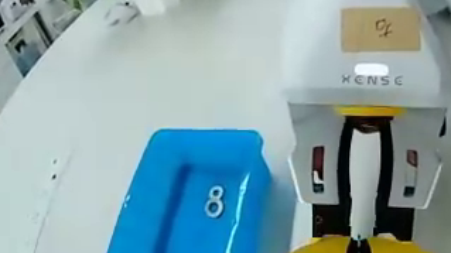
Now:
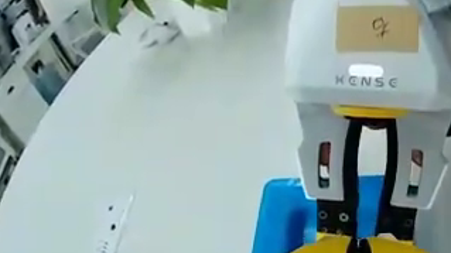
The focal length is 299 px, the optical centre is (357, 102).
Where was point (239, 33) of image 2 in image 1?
[192, 14]
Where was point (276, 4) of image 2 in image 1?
out of view
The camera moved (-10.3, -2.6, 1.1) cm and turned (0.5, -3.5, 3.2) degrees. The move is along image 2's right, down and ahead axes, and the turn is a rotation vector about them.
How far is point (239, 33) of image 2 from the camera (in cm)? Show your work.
Same point in image 1: (192, 14)
Lens distortion: too large to triangulate
Depth by eye ≈ 54.8 cm
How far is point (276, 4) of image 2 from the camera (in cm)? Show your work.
Same point in image 1: out of view, so can't triangulate
Depth by eye ≈ 61.4 cm
